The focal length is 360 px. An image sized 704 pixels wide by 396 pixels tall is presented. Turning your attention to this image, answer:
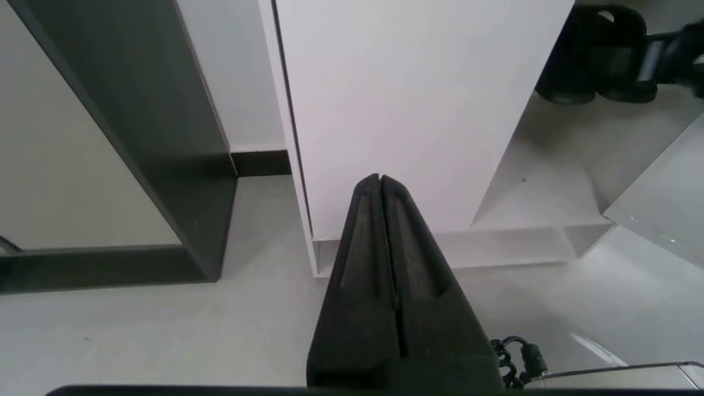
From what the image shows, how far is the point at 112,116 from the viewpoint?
360 millimetres

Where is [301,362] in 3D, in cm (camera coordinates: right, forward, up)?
(-7.5, 55.0, -24.6)

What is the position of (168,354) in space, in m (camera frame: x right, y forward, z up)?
(-0.284, 0.559, -0.238)

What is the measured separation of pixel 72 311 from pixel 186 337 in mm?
208

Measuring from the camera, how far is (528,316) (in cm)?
59.4

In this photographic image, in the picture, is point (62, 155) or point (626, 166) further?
point (626, 166)

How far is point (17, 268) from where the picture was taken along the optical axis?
0.616m

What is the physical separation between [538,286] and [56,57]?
2.333ft

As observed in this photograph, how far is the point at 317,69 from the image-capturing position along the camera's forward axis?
317 millimetres

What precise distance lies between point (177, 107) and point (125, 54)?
12.3 centimetres

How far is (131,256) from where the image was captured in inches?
24.71

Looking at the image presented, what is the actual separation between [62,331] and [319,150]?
0.544 meters

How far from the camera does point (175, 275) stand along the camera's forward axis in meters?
0.618

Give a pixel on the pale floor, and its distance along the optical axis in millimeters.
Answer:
(164, 330), 581 millimeters

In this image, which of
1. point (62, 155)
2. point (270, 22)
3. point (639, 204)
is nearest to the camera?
point (270, 22)

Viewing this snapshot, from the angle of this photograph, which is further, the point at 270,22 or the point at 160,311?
the point at 160,311

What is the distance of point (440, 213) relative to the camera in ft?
1.650

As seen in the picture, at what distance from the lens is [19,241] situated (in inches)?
19.43
